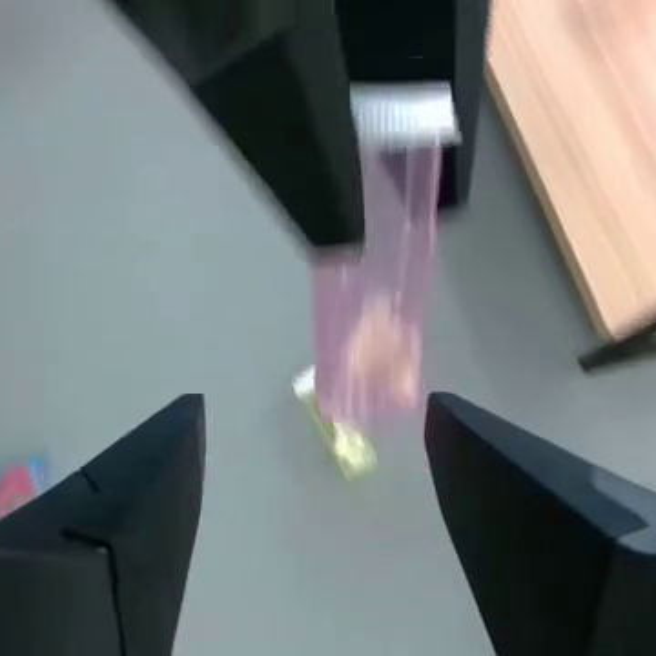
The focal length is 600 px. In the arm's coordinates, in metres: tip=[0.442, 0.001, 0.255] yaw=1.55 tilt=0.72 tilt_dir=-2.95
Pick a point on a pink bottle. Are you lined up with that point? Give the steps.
Pink bottle: pixel (381, 274)
Where the gripper would land, going straight down: (368, 500)
Gap right in the image: about 0.010 m
Gap up in the image: about 0.025 m
Image right, in the arm's axes = (cos(yaw), sin(yaw)) = (cos(1.55), sin(1.55)) = (0.021, 1.000)
Image up, in the arm's axes = (-sin(yaw), cos(yaw)) = (-1.000, 0.021)
Move = gap right * image right + gap up * image up = 0.010 * (0.021, 1.000) + 0.025 * (-1.000, 0.021) = (-0.025, 0.011) m
New position = tip + move = (0.442, 0.001) + (-0.025, 0.011) = (0.417, 0.012) m
Distance to move = sqrt((-0.025)^2 + 0.011^2) = 0.027 m
Lined up (within 0.02 m)? 0.027 >= 0.02, so no
